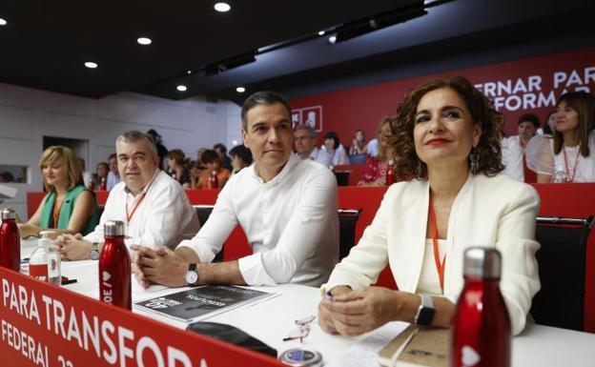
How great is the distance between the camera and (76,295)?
884 mm

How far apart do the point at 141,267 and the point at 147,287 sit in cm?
7

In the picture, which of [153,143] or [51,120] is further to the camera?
[51,120]

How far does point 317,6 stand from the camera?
485 centimetres

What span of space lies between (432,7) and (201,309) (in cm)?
596

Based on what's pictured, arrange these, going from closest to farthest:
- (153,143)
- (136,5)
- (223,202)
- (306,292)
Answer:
(306,292), (223,202), (153,143), (136,5)

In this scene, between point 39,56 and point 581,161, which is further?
point 39,56

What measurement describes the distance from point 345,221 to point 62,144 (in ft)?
31.8

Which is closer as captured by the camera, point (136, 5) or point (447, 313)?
point (447, 313)

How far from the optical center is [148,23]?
530cm

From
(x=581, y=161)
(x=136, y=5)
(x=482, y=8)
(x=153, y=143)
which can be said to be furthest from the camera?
(x=482, y=8)

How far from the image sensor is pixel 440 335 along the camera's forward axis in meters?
0.89

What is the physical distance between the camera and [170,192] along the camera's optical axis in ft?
7.53

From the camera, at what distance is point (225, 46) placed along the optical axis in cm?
634

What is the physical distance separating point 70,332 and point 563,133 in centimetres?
340

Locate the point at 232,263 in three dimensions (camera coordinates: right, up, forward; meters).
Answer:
(-0.23, -0.28, 1.46)

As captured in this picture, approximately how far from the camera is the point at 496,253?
0.47 metres

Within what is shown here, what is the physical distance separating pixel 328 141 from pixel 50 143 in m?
6.31

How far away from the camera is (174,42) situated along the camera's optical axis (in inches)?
239

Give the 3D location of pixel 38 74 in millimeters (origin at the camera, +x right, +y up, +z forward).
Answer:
(-4740, 1990, 7594)

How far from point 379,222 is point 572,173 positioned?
7.72 feet

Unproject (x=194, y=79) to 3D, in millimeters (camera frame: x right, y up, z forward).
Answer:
(-2213, 2243, 8953)

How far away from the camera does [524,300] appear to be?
963 millimetres
